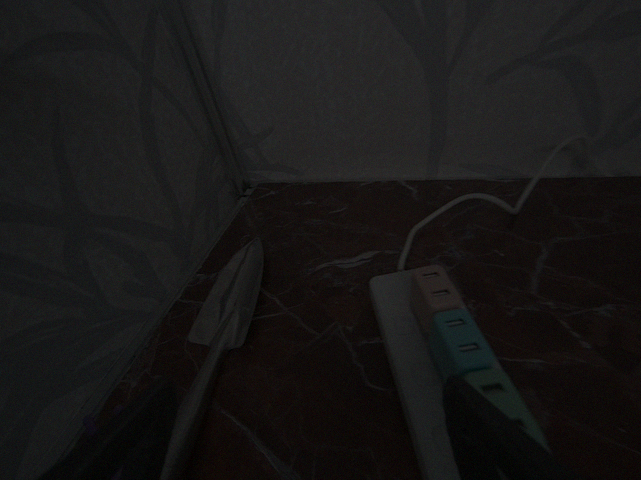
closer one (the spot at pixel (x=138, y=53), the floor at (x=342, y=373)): The floor at (x=342, y=373)
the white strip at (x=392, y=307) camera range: 26.5 centimeters
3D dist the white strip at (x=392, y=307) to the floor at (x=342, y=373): 7.6 centimeters
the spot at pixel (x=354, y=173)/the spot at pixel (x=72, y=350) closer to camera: The spot at pixel (x=72, y=350)
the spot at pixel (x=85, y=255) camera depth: 32.4 centimeters
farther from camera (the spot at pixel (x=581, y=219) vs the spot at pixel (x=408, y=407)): The spot at pixel (x=581, y=219)
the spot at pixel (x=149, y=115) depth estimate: 39.7 centimeters
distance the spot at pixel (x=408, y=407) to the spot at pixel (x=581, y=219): 33.0 centimeters
